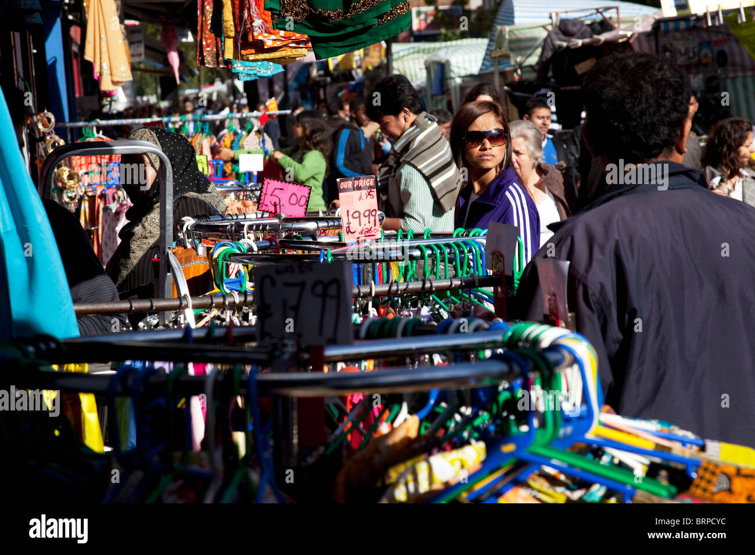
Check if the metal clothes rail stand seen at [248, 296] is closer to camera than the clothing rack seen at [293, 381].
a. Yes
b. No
b. No
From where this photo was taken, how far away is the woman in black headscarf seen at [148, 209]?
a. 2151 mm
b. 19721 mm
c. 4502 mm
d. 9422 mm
c. 4502 mm
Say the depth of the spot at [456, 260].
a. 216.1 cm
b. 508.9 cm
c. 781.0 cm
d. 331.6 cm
d. 331.6 cm
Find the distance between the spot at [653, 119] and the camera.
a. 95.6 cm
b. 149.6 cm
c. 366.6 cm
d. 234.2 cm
d. 234.2 cm
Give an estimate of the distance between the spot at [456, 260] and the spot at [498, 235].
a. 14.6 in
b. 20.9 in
b. 20.9 in
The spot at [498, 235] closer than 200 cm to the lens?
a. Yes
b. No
b. No
